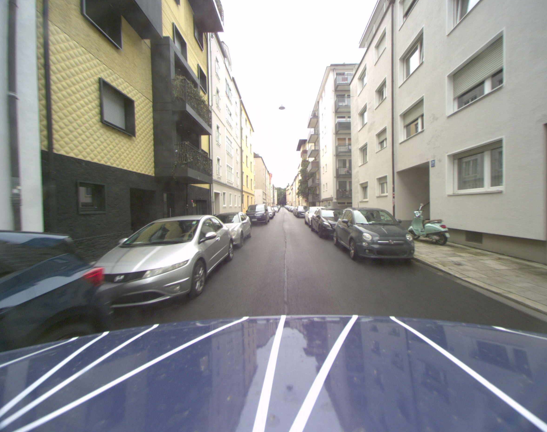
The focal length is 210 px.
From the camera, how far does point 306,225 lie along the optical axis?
17193mm

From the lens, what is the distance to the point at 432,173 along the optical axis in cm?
800

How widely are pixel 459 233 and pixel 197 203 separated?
14288mm

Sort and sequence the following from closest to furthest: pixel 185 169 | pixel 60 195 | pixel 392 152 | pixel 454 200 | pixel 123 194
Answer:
pixel 60 195 < pixel 454 200 < pixel 123 194 < pixel 185 169 < pixel 392 152

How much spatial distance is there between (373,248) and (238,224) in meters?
6.77

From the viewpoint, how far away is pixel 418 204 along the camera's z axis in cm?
1074

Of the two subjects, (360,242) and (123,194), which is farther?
(123,194)

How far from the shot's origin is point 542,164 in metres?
4.38

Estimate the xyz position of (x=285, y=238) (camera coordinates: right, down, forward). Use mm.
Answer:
(683, 1131, 11012)

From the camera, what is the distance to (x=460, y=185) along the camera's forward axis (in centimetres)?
700

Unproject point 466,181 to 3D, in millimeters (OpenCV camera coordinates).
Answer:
(6922, -1223, 7196)

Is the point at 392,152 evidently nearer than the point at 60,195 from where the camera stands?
No

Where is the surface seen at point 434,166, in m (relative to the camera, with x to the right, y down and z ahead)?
(6.24, -1.93, 7.84)

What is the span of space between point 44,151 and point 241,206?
23.2m

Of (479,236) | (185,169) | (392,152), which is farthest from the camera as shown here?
(392,152)

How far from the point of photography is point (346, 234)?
21.3ft

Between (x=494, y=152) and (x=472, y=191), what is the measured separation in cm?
168

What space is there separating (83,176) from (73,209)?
3.27 feet

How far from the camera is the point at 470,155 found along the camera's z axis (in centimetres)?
647

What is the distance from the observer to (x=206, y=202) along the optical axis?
15.9 metres

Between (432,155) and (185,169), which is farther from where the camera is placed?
(185,169)

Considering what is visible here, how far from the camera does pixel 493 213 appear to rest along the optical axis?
560cm

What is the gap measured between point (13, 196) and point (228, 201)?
17529 mm
